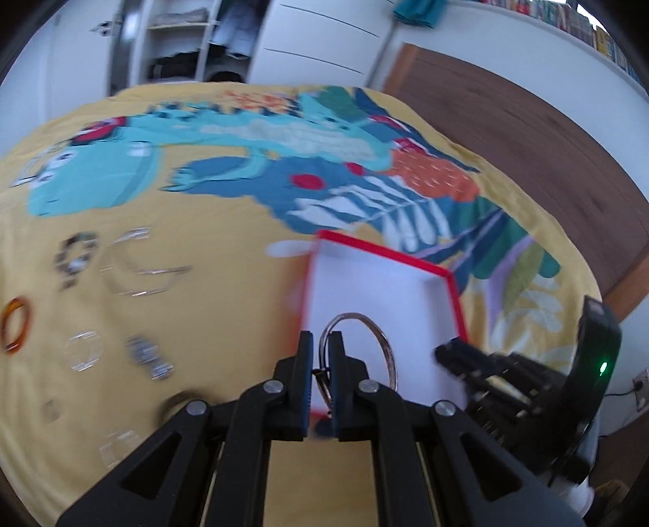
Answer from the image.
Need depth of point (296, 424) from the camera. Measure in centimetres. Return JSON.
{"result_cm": 6.4}

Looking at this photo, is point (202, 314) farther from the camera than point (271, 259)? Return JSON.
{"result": false}

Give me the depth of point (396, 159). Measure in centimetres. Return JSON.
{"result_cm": 59.0}

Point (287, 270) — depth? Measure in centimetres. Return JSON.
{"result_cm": 28.8}

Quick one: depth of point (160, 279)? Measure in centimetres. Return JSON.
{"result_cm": 23.2}

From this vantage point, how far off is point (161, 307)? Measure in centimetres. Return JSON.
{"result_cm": 21.5}

